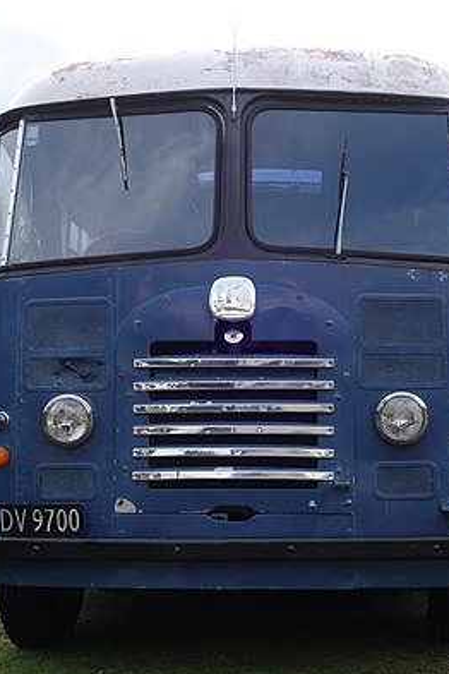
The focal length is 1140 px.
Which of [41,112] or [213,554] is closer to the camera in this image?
[213,554]

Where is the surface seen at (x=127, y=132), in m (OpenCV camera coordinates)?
(-0.47, -0.99, 5.62)

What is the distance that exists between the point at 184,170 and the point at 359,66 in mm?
1009

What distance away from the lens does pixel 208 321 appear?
5.11 metres

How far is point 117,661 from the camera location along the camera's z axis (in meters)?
5.63

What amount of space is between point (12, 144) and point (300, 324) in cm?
184

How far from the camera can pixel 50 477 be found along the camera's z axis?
5194 mm

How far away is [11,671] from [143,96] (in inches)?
112

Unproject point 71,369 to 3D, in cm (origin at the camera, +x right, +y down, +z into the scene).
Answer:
(-70, 15, 524)

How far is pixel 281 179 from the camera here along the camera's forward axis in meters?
5.51

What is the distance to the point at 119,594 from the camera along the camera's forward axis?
307 inches

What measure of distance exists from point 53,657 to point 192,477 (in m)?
1.45

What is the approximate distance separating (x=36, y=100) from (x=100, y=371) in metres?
1.51

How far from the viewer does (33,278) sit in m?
5.42

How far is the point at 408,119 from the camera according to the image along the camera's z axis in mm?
5575

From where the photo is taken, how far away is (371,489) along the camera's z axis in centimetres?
504

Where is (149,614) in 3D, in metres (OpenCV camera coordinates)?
(-0.46, 1.70, 6.95)

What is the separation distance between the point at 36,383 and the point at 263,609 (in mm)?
2530

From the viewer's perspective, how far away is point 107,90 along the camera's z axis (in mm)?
5666
